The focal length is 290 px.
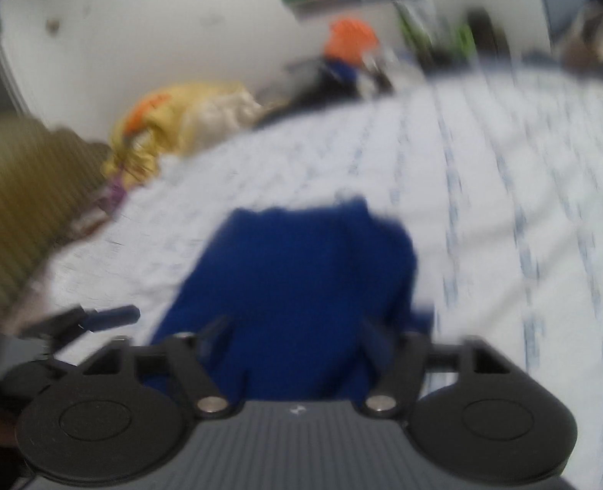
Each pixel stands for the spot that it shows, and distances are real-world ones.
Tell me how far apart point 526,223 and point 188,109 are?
1.03m

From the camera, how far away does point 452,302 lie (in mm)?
188

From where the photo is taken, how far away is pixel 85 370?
0.188 feet

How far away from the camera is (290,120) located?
69.9 centimetres

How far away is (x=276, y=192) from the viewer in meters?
0.42

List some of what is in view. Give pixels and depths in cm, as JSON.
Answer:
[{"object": "blue garment", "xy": [301, 272], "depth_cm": 23.4}]

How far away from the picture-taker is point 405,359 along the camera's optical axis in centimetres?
7.5

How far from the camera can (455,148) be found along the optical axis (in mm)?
334

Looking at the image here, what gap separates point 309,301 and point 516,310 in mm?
159

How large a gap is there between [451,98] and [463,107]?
0.07 m

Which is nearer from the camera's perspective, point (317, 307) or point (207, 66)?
point (317, 307)

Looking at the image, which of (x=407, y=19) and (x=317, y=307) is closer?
(x=317, y=307)

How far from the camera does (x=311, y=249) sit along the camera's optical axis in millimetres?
251

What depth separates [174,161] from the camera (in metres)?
0.74

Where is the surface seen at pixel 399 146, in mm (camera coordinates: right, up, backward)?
(147, 149, -393)

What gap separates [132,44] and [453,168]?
2.48m

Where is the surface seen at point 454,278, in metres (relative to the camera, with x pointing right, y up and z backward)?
(0.121, -0.026, -0.201)

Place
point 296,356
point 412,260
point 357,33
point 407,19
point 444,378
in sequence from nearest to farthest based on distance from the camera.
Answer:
point 444,378, point 296,356, point 412,260, point 357,33, point 407,19
